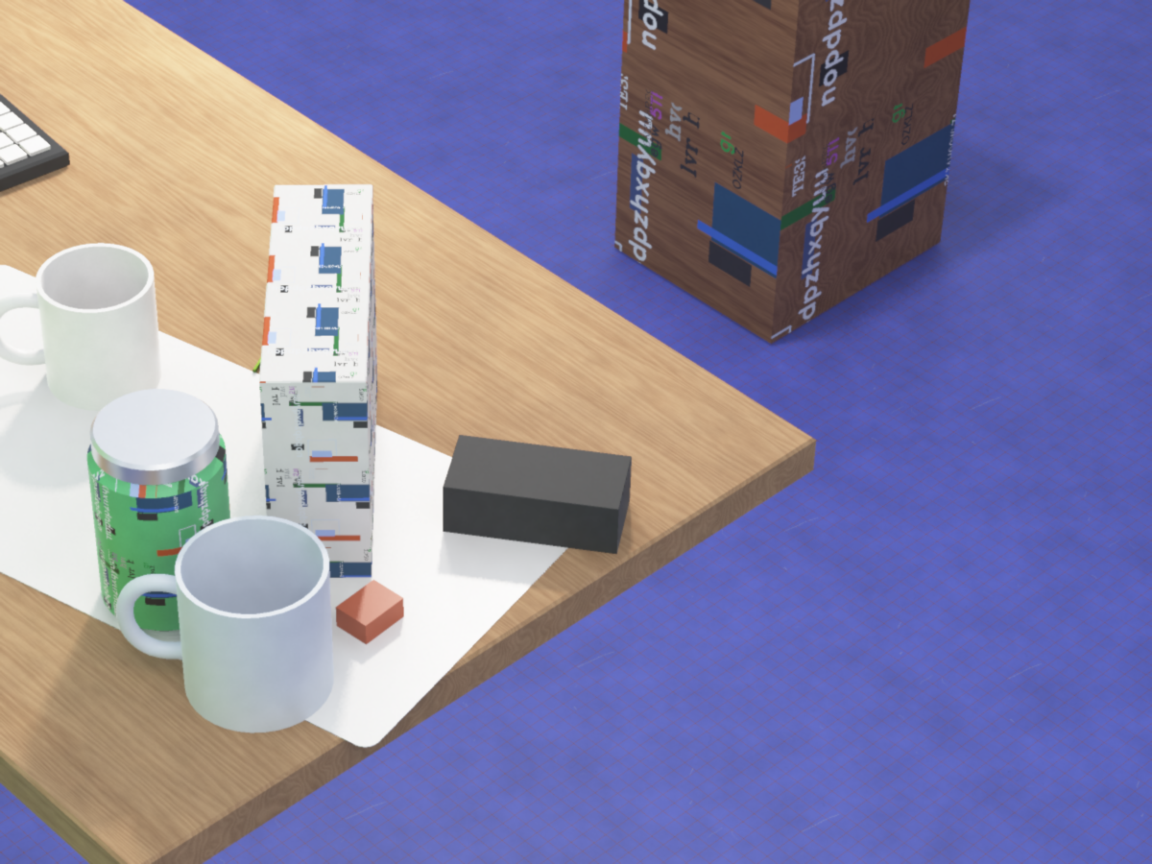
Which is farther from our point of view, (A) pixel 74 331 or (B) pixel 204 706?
(A) pixel 74 331

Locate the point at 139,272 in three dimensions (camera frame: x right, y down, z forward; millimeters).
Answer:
(-283, -104, 1910)

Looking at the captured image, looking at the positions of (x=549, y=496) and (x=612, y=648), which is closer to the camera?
(x=549, y=496)

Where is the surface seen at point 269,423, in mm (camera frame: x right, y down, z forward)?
(-178, -5, 1708)

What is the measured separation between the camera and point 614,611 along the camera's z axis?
308.6 cm

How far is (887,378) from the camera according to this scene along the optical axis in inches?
133.95

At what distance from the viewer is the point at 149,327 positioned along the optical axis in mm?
1892

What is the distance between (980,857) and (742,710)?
294 millimetres

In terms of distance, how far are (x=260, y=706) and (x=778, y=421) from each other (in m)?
0.427

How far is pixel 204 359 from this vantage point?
1950mm

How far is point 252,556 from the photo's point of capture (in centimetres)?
170.9

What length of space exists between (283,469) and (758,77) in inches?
63.78

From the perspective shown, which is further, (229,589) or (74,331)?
(74,331)

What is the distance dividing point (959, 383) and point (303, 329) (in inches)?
69.95

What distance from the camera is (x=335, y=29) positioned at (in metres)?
3.967

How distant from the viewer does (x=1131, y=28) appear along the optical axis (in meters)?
4.015

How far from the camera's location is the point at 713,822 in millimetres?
2855
